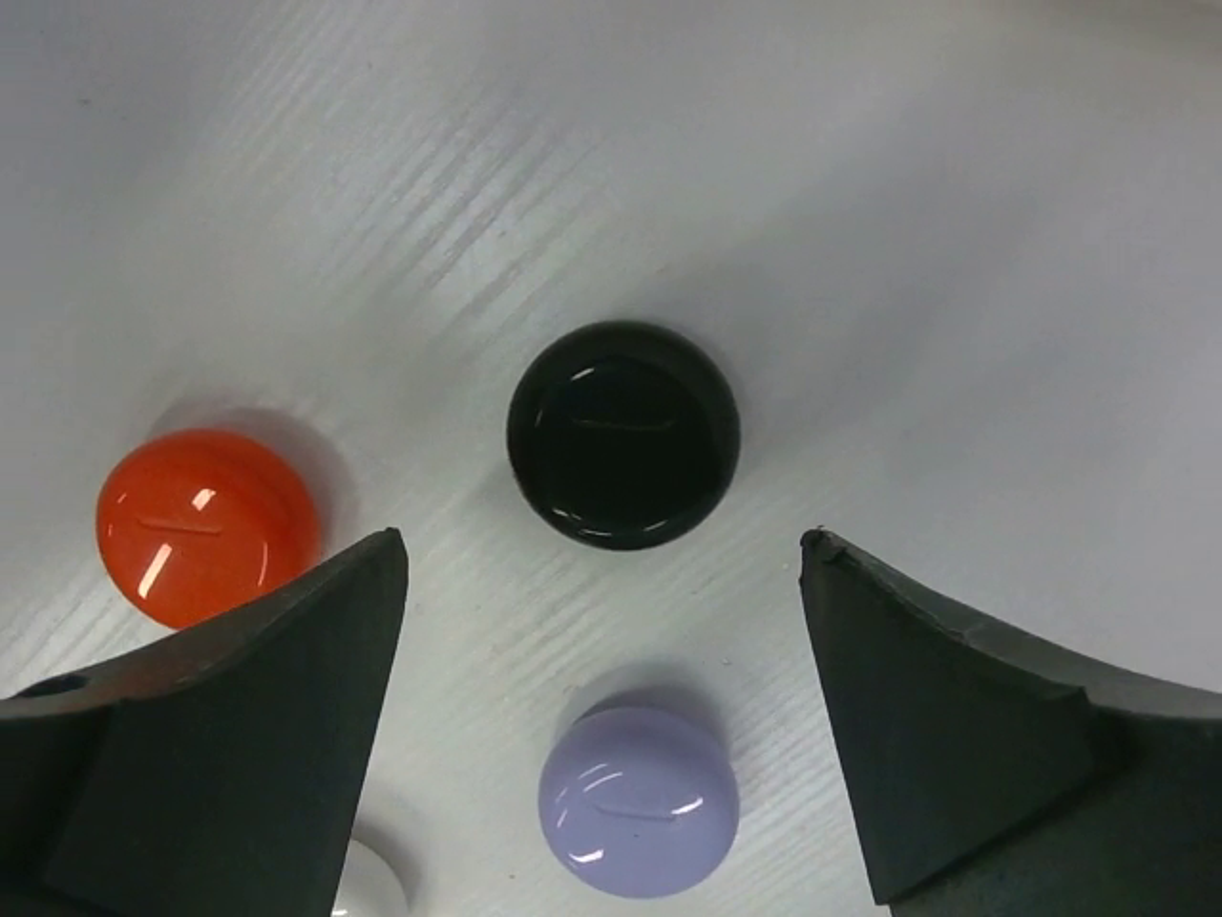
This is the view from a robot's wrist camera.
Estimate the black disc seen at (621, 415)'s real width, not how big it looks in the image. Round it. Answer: 5 cm.
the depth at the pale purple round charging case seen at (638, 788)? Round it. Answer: 17 cm.
